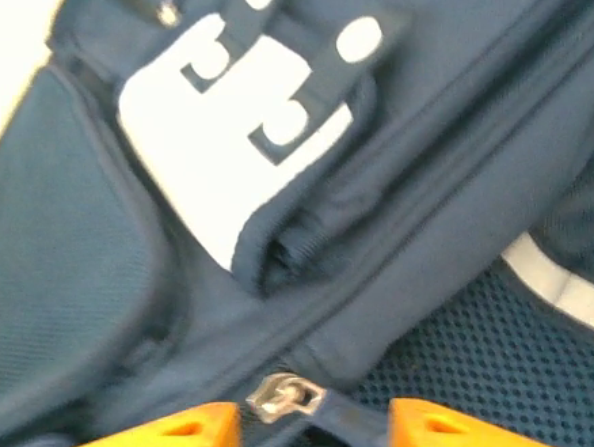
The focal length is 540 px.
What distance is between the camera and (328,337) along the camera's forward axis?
0.541 feet

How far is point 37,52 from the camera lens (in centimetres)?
43.6

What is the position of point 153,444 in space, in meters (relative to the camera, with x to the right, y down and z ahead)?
(-0.020, 0.031, 0.074)

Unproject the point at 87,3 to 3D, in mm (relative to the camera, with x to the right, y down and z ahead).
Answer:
(-111, -116, 287)

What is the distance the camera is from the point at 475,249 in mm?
165

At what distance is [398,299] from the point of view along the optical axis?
0.166 metres

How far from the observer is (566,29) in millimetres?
161

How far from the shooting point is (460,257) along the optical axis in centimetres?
16.5

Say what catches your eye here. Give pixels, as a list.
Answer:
- bag [492,74]

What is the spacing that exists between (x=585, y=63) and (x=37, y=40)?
421 millimetres

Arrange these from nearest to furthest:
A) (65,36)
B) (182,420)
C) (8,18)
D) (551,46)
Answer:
(182,420), (551,46), (65,36), (8,18)

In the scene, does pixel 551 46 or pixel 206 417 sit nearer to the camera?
pixel 206 417

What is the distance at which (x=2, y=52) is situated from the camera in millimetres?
461

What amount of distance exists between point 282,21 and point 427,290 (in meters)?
0.115

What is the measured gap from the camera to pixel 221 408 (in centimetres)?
8.8

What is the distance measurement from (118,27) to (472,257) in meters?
0.206

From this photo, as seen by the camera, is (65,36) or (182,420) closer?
(182,420)

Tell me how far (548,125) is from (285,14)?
10.6 centimetres
